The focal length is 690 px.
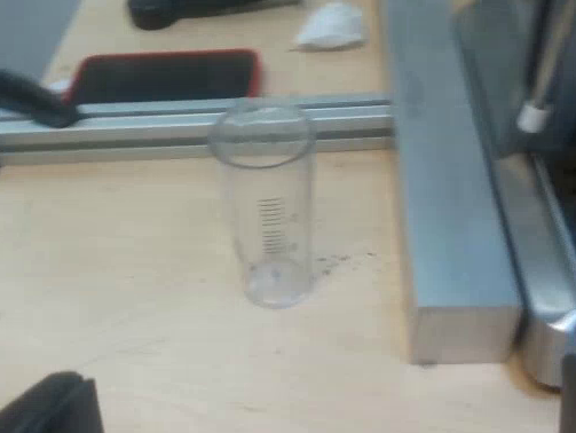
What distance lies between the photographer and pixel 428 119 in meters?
0.44

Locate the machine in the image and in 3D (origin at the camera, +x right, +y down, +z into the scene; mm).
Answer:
(574, 248), at (139, 15, 336)

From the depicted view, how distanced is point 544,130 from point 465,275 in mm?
105

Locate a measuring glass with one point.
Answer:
(267, 207)

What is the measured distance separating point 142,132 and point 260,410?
8.95 inches

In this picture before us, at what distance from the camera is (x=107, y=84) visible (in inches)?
21.98

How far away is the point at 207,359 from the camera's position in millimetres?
380

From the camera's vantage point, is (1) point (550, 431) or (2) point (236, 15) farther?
(2) point (236, 15)

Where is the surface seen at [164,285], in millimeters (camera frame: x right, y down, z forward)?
(-75, 42, 420)

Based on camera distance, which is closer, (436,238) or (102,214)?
(436,238)

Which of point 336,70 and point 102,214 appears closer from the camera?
point 102,214

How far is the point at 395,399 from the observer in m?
0.35

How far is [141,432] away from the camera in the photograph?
0.35 m

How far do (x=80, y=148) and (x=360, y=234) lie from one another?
0.695 feet

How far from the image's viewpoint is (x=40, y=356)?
0.39 meters

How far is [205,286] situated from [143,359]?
0.06m

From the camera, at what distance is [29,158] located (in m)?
0.51

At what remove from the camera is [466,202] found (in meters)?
0.38

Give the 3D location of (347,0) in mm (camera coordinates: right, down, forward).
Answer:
(55, -199, 655)
